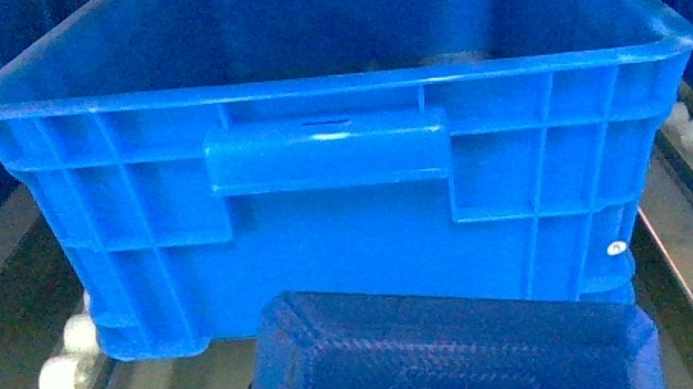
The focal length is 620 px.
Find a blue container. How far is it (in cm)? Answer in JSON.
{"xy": [397, 98], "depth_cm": 25.2}
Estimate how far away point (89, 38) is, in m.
0.37
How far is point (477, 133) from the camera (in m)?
0.27
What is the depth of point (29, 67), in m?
0.31
